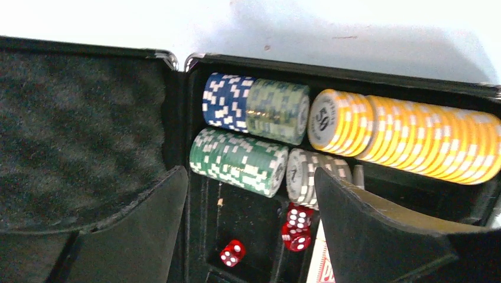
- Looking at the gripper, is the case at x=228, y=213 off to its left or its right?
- Left
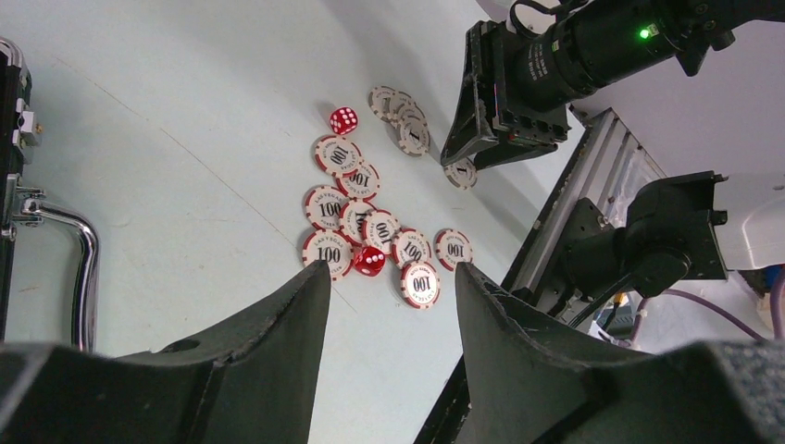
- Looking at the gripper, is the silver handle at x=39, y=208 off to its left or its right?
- Left
